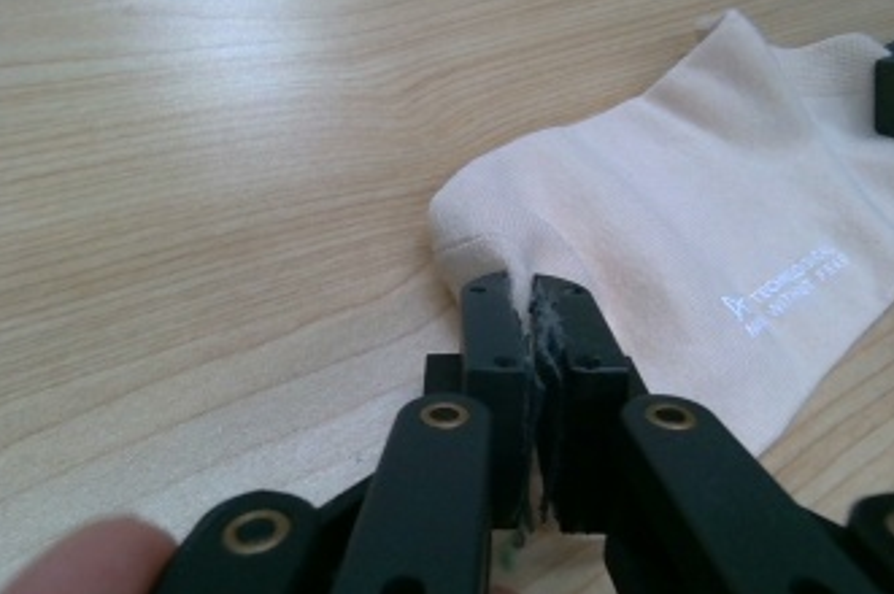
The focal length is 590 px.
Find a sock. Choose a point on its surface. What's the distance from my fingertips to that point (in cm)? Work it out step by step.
Where the fingertips would meet: at (512, 355), depth ≈ 11.4 cm
Sock: at (746, 220), depth ≈ 13.9 cm
Forward = object depth − fingertip depth = 13.9 − 11.4 = 2.5 cm
Right of the fingertips ≈ 5.8 cm
Down from the fingertips ≈ -3.0 cm
Distance = √(forward² + right² + down²) = √(2.5² + 5.8² + (-3.0)²) = 7.0 cm
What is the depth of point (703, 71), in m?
0.16
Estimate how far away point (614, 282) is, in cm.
11.2
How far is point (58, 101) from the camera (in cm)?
12.6
